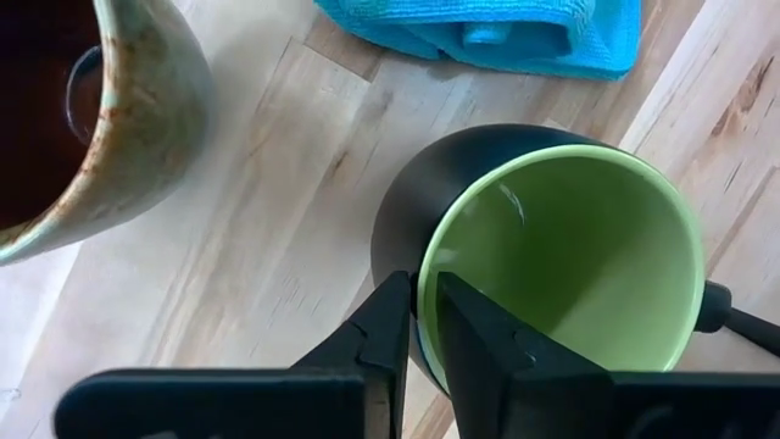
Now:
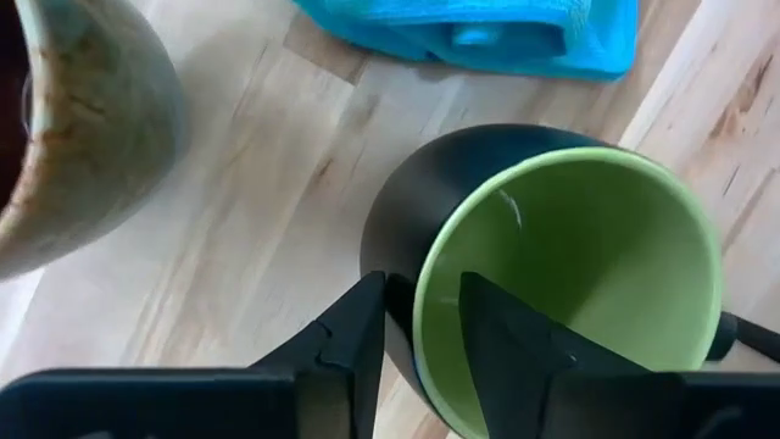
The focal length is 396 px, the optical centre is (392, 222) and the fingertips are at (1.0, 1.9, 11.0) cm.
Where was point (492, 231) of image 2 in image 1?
[495, 223]
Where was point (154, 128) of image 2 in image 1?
[190, 115]
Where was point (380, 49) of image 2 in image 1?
[395, 47]
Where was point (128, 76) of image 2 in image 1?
[174, 66]
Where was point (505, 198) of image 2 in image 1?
[505, 192]
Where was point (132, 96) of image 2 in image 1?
[176, 85]
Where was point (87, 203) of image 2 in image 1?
[137, 177]
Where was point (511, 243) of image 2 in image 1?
[512, 236]
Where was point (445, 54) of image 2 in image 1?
[456, 52]
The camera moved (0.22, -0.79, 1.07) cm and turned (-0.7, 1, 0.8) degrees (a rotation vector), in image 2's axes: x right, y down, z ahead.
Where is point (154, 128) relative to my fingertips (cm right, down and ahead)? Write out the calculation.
Match in image 1: (190, 115)
Lens distortion: small
With the camera's turn undone = (190, 115) rotated by (0.7, -1, -0.8) degrees = (179, 112)
Shift in x = 179 − 154 = 25 px
Pixels from centre = 179 − 392 = -213 px
Depth = (focal length × move right − pixels from centre × move ahead) / shift = (396 × 0.22 − (-213) × 1.07) / 25 = (87.12 − (-227.91)) / 25 = 315.03 / 25 = 12.6 cm
Right of the camera = (x − centre x) × depth / focal length = (154 − 392) × 12.6 / 396 = -7.6 cm
Down from the camera = (y − centre y) × depth / focal length = (128 − 222) × 12.6 / 396 = -3.0 cm
Offset = (right, down, depth) − fingertips = (-7.6, -3.0, 12.6) − (1.0, 1.9, 11.0) = (-8.6, -4.9, 1.6) cm
Between the fingers? no
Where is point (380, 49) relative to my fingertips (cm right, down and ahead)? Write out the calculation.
Match in image 1: (395, 47)
Lens distortion: small
With the camera's turn undone = (395, 47) rotated by (0.7, -1, -0.8) degrees = (386, 41)
Shift in y = 41 − 49 = -8 px, too small to triangulate
Depth ≈ 17.3 cm
Right of the camera = (x − centre x) × depth / focal length = (380 − 392) × 17.3 / 396 = -0.5 cm
Down from the camera = (y − centre y) × depth / focal length = (49 − 222) × 17.3 / 396 = -7.6 cm
Offset = (right, down, depth) − fingertips = (-0.5, -7.6, 17.3) − (1.0, 1.9, 11.0) = (-1.5, -9.5, 6.3) cm
Between the fingers? no
